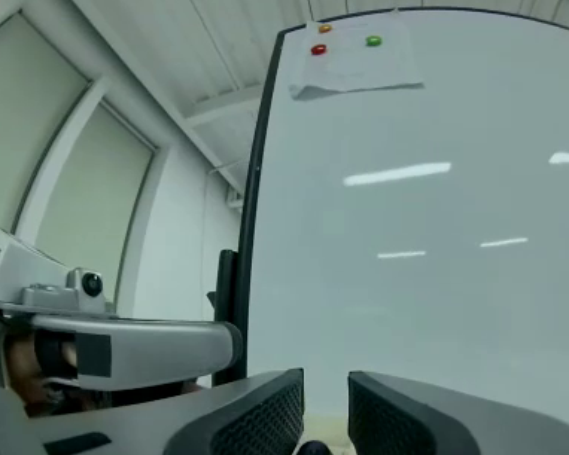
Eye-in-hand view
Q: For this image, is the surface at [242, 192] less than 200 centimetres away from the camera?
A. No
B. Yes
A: A
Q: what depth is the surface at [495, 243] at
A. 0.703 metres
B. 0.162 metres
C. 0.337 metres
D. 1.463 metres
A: B
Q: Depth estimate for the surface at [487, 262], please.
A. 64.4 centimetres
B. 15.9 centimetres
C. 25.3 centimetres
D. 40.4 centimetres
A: B
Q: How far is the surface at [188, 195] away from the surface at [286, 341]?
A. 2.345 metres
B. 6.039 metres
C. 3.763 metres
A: A
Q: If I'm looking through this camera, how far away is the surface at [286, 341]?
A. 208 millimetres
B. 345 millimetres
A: A
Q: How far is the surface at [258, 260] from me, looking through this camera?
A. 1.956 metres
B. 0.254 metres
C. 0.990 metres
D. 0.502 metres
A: B
